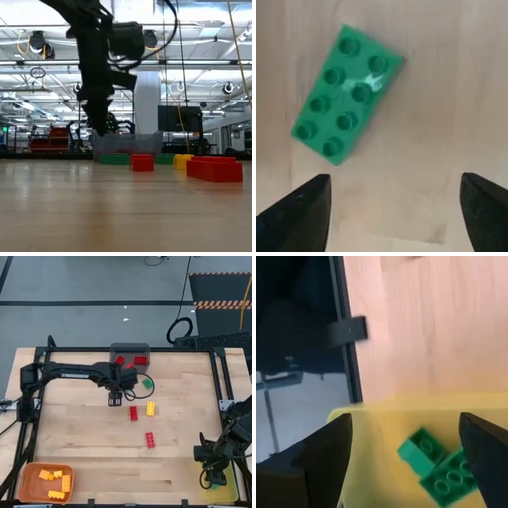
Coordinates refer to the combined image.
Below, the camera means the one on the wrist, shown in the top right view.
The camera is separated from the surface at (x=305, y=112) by 15.5 cm.
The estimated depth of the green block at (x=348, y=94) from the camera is 14.8 cm.
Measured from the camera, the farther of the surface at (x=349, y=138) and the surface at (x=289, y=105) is the surface at (x=289, y=105).
